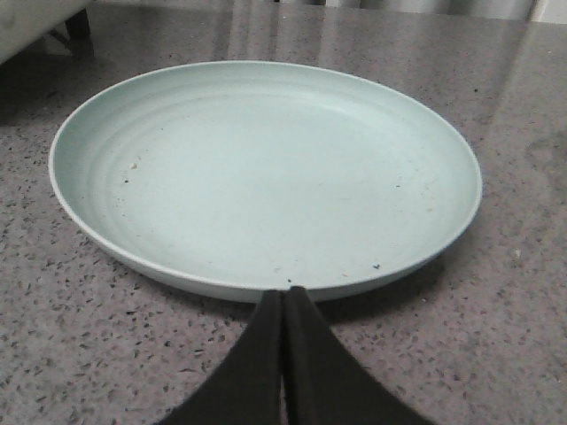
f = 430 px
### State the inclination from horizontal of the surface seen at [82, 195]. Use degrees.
50 degrees

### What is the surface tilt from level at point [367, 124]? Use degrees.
34 degrees

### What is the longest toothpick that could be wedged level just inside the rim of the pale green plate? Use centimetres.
19.5 cm

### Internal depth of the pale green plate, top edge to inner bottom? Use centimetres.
2.5 cm

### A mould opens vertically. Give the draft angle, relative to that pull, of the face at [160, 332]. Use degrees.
90 degrees

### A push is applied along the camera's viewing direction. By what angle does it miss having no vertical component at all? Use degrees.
39 degrees

